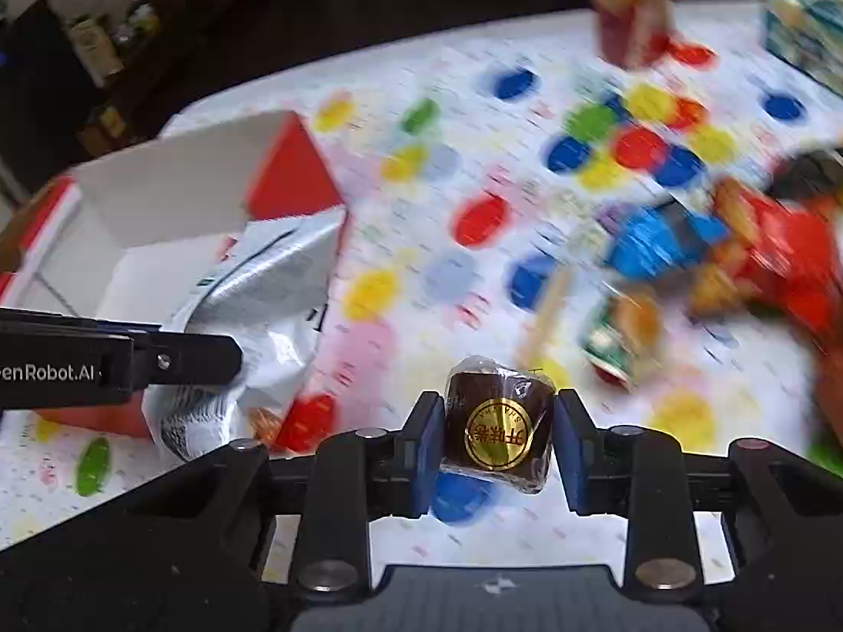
Query: The gold sticker width? Tell me briefly.
Result: The breadth of the gold sticker is about 1.7 cm.
Query: Distance of the box located at [138, 225] from the lens? Answer in a sentence.
Result: From where the picture was taken, the box located at [138, 225] is about 47.9 cm away.
Query: What is the distance between the box located at [138, 225] and the gold sticker located at [496, 429], measured point to point? Answer in a sentence.
Result: Measured point to point, the box located at [138, 225] and the gold sticker located at [496, 429] are 49.1 cm apart.
